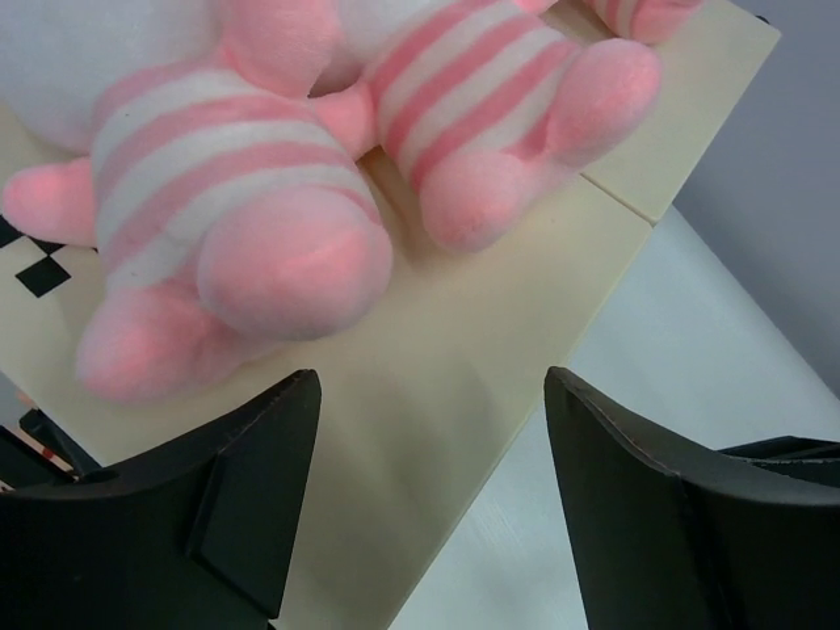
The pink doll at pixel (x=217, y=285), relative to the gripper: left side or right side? left
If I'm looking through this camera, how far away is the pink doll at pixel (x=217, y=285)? around 4.8 inches
